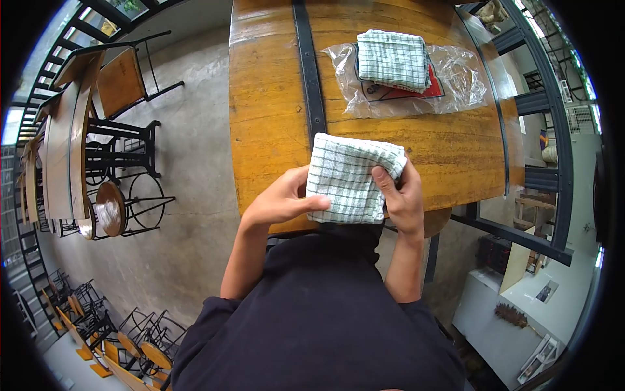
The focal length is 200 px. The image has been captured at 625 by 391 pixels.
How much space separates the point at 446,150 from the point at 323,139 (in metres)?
0.315

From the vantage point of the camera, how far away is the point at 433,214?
715mm

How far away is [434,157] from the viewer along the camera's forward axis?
354 mm

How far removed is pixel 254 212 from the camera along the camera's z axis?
0.276 meters

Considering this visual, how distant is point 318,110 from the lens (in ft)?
1.095

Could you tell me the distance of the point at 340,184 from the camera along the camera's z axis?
258 mm

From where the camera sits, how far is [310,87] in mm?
330

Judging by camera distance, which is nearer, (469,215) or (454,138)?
(454,138)

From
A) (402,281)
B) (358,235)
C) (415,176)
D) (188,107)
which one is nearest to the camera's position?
(415,176)

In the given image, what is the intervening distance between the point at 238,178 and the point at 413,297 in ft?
1.385

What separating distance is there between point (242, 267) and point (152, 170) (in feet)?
3.869

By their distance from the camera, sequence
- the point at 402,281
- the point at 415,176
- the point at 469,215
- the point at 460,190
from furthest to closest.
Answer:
the point at 469,215
the point at 460,190
the point at 402,281
the point at 415,176

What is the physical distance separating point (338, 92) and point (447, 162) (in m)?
0.281

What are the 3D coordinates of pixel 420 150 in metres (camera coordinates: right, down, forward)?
(0.237, -0.095, 0.353)

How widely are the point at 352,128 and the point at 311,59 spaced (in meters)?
0.164

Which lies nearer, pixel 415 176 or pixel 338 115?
pixel 415 176

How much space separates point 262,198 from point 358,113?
22.6 cm

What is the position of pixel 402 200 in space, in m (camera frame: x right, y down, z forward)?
(0.125, 0.004, 0.235)

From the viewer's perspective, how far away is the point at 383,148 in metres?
0.217

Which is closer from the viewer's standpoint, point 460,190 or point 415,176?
point 415,176

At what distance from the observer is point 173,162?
1.095m

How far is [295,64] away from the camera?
13.04 inches

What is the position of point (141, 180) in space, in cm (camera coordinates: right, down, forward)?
(-117.4, -12.1, 107.0)
